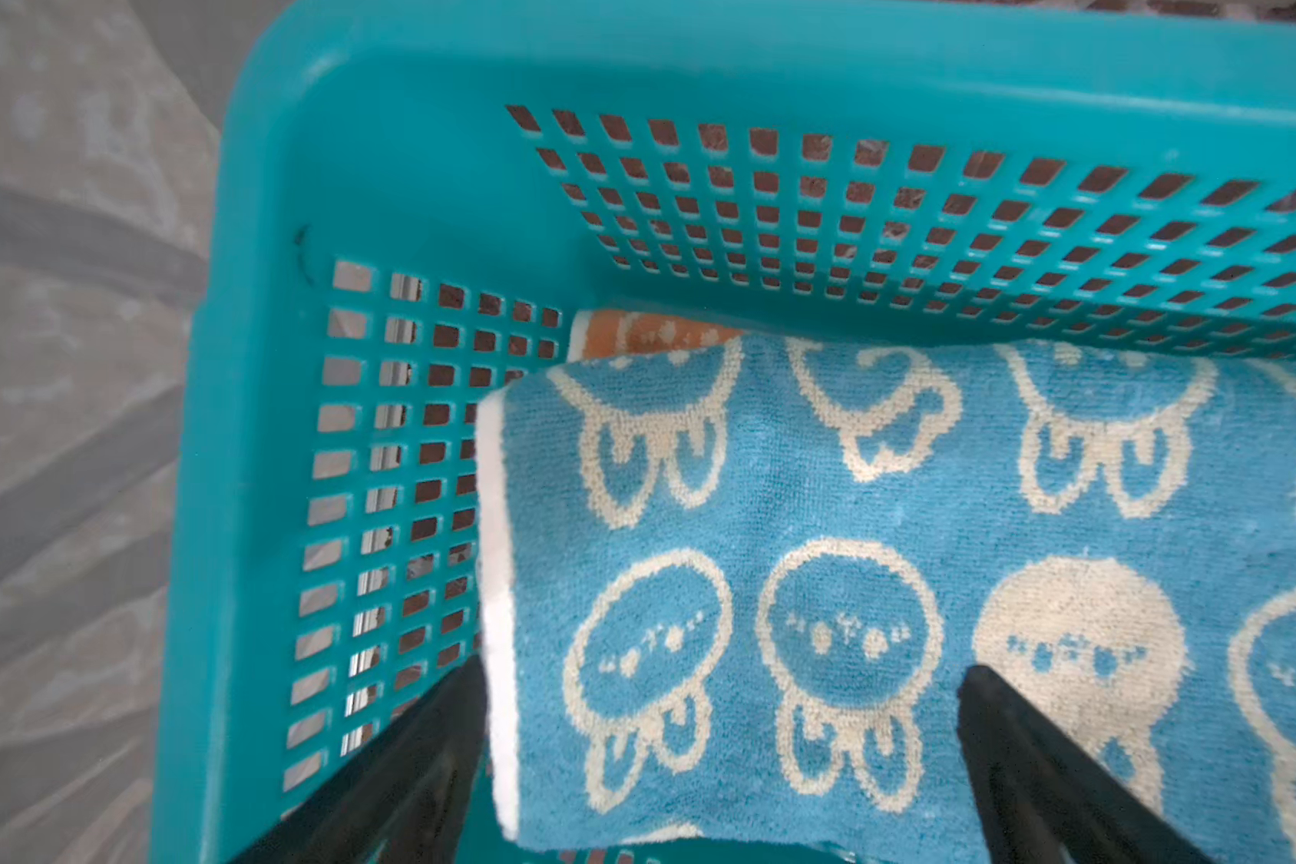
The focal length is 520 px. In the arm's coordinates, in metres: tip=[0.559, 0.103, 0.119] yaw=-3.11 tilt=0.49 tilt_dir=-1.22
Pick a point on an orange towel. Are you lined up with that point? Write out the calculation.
Orange towel: pixel (616, 332)
Where the gripper would land: (744, 603)
Offset right in the picture ≈ -0.047 m
Offset up in the picture ≈ 0.073 m
Picture right, in the arm's axes = (cos(yaw), sin(yaw)) = (cos(-3.11), sin(-3.11)) = (-1.000, -0.032)
Picture up, in the arm's axes = (-sin(yaw), cos(yaw)) = (0.032, -1.000)
Move = offset right × picture right + offset up × picture up = -0.047 × (-1.000, -0.032) + 0.073 × (0.032, -1.000) = (0.049, -0.071) m
Goal = tip + move = (0.559, 0.103) + (0.049, -0.071) = (0.608, 0.032) m
Distance to move = √(0.049² + (-0.071)²) = 0.086 m
Lined up (within 0.02 m)? 0.086 ≥ 0.02, so no
